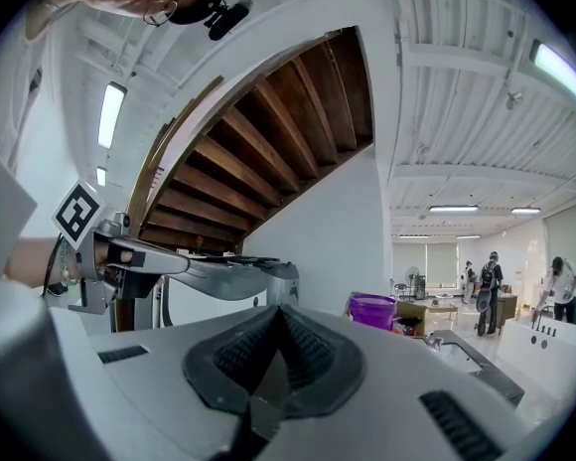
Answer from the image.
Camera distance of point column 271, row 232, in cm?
182.3 cm
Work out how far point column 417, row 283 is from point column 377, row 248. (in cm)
489.4 cm
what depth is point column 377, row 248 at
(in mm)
1348 mm
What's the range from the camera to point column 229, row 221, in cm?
166.2 cm
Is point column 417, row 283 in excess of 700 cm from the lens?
no
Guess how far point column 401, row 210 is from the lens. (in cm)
320.8 cm
